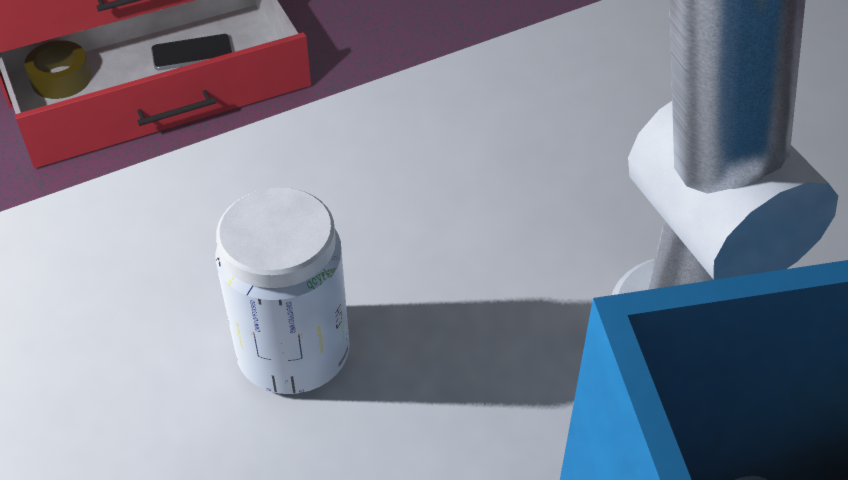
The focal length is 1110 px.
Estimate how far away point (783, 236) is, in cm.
58.1
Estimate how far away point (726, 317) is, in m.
0.466
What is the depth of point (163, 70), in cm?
206.3
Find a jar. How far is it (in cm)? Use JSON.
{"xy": [283, 289], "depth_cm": 61.3}
